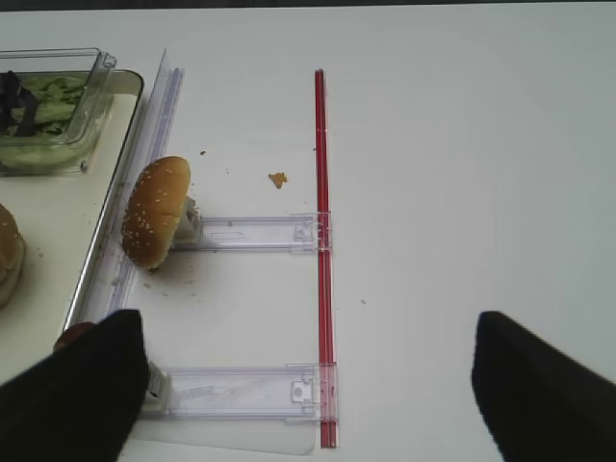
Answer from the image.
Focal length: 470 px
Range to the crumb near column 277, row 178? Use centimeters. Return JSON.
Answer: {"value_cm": 44.5}
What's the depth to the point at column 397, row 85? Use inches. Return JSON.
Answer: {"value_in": 20.7}
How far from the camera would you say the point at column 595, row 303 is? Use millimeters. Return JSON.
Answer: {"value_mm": 364}
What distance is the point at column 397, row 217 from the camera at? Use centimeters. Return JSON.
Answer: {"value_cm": 41.6}
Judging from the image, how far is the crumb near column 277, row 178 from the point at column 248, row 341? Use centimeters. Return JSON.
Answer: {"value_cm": 16.1}
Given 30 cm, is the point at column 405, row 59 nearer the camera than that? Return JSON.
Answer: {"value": false}
